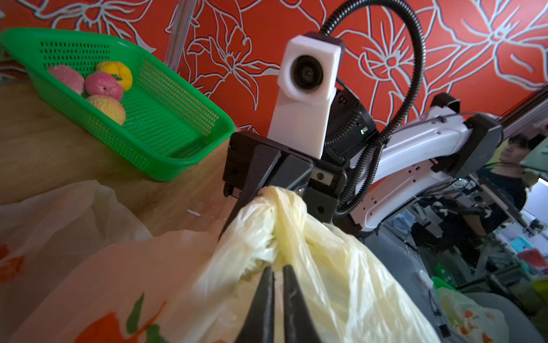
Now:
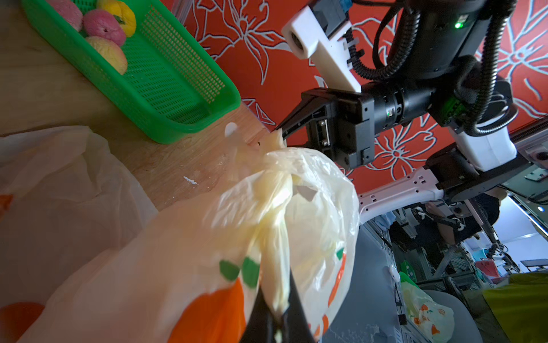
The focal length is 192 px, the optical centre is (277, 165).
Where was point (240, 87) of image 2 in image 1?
[236, 116]
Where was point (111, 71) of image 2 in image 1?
[111, 124]
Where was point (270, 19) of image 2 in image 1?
[254, 50]
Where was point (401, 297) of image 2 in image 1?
[438, 305]
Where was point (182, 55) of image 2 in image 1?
[176, 97]
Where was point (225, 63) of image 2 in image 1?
[217, 97]
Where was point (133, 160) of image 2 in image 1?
[137, 202]
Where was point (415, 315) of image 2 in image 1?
[461, 324]
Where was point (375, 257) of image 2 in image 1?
[400, 263]
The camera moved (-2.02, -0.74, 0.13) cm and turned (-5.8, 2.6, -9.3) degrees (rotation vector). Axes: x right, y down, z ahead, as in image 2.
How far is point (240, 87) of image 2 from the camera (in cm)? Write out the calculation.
In image 1: (236, 116)
Lens distortion: small
With the camera's turn undone = (236, 116) rotated by (5.8, -2.6, 9.3) degrees = (236, 87)
Shift in x = 236 - 240 = -4 px, too small to triangulate
Depth ≈ 75.4 cm
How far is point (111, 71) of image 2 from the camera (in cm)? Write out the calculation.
In image 1: (111, 124)
Lens distortion: small, but non-square pixels can throw off triangulation
Depth ≈ 29.2 cm
